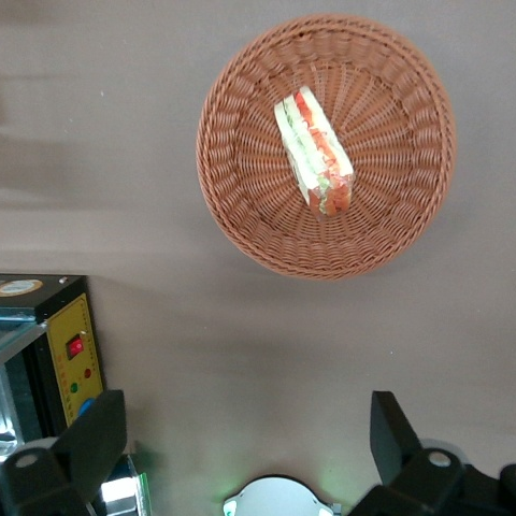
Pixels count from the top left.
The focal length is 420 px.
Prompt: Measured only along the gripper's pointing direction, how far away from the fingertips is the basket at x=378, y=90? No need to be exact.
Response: The along-axis distance from the fingertips to the basket at x=378, y=90 works out to 0.36 m.

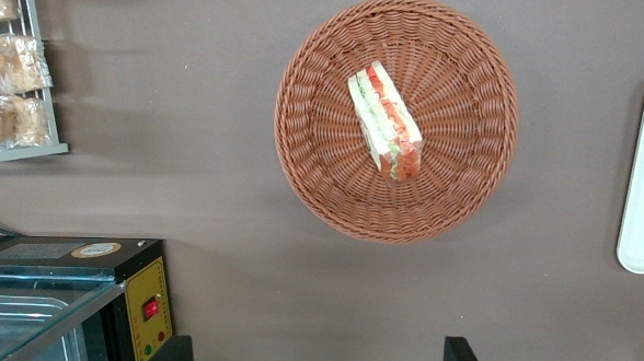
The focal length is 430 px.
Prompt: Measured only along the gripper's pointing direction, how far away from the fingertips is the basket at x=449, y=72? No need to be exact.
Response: The along-axis distance from the fingertips to the basket at x=449, y=72 works out to 0.40 m.

